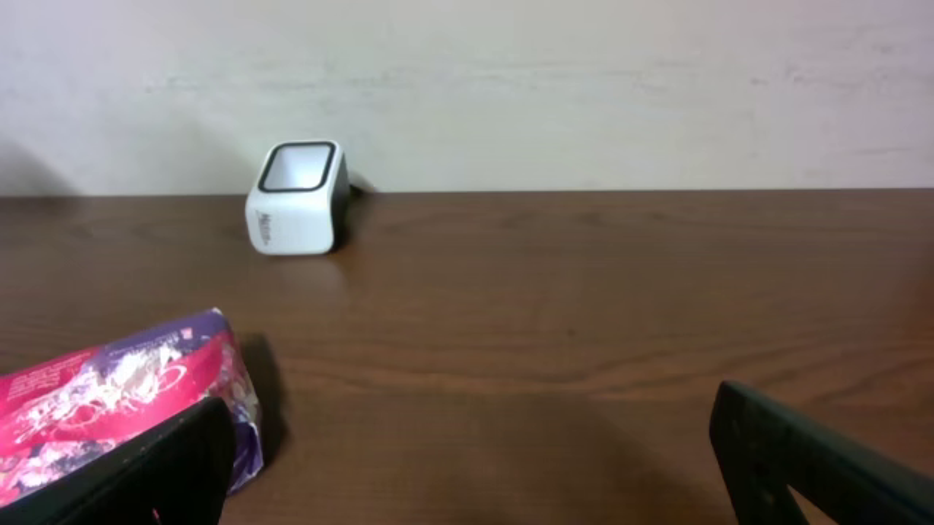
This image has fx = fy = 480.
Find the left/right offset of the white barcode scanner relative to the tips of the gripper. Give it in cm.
16.5 to the left
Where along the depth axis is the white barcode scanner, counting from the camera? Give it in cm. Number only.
47.0
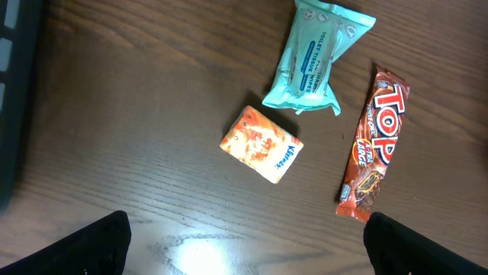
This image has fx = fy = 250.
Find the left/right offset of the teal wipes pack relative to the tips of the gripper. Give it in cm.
8.2 to the right
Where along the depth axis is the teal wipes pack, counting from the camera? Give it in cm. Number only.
24.0
